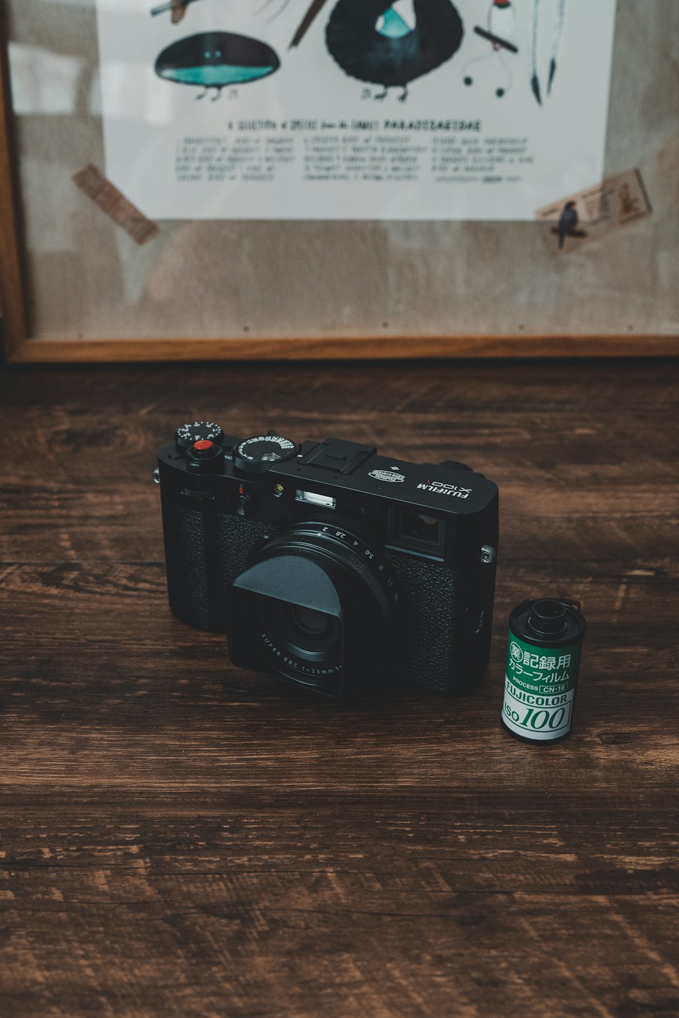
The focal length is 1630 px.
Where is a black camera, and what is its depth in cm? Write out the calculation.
Pixel: (332, 559)
Endpoints: (161, 498), (491, 614)
Span in pixels = √((491 - 161)² + (614 - 498)²) = 350 px
True span ≈ 11.8 cm
Distance = focal length · true span / span in pixels = 1630 · 11.8 / 350 = 55.0 cm
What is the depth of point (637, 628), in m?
0.602
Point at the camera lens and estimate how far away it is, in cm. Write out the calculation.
Pixel: (324, 614)
Endpoints: (252, 557), (389, 673)
Span in pixels = √((389 - 252)² + (673 - 557)²) = 180 px
True span ≈ 5.9 cm
Distance = focal length · true span / span in pixels = 1630 · 5.9 / 180 = 53.4 cm
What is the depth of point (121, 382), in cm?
84.1
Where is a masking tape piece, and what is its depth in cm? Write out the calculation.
Pixel: (115, 204)
Endpoints: (79, 172), (151, 238)
Span in pixels = √((151 - 79)² + (238 - 172)²) = 98 px
True span ≈ 4.9 cm
Distance = focal length · true span / span in pixels = 1630 · 4.9 / 98 = 81.5 cm
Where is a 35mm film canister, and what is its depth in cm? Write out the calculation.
Pixel: (542, 669)
Endpoints: (534, 741), (551, 600)
Span in pixels = √((551 - 534)² + (741 - 600)²) = 142 px
True span ≈ 4.6 cm
Distance = focal length · true span / span in pixels = 1630 · 4.6 / 142 = 52.8 cm
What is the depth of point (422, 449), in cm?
75.2
